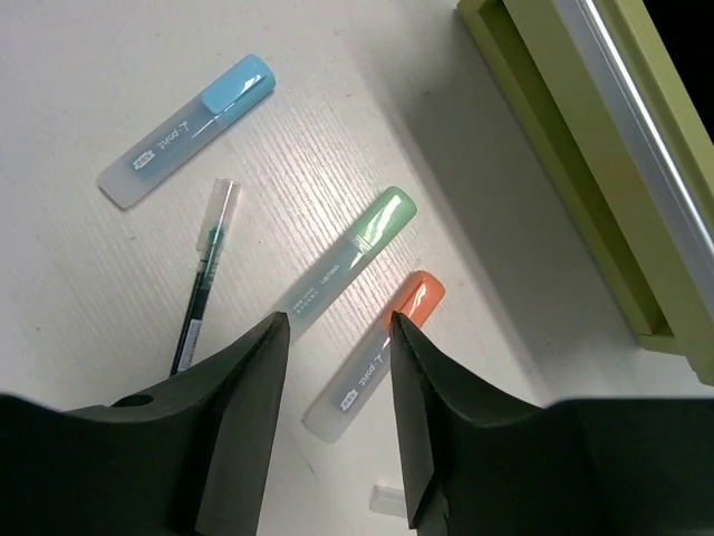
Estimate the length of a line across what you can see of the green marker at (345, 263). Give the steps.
Physical size ~ 2.3 cm
Endpoints: (330, 249), (358, 275)
Size in the image = sqrt((358 - 330)**2 + (275 - 249)**2) = 38 px
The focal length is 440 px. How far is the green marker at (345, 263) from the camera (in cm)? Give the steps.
Distance from the camera = focal length * physical size / size in the image = 440 * 2.3 / 38 = 26.6 cm
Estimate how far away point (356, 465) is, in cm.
26.8
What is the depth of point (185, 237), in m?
0.26
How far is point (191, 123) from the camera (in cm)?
24.6
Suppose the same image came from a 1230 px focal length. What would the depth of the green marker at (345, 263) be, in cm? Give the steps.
Distance from the camera = focal length * physical size / size in the image = 1230 * 2.3 / 38 = 74.4 cm
